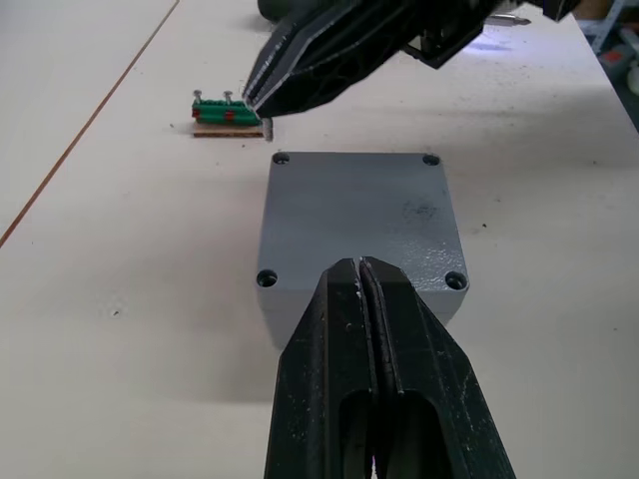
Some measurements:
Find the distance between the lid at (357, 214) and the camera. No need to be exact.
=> 6 inches
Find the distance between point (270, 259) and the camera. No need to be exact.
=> 6 inches
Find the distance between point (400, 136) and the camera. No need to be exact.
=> 11 inches
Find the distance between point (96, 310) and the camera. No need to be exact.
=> 8 inches
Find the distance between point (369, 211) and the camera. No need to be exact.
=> 6 inches
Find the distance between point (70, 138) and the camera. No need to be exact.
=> 11 inches
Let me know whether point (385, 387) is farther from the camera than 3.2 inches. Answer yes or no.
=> no
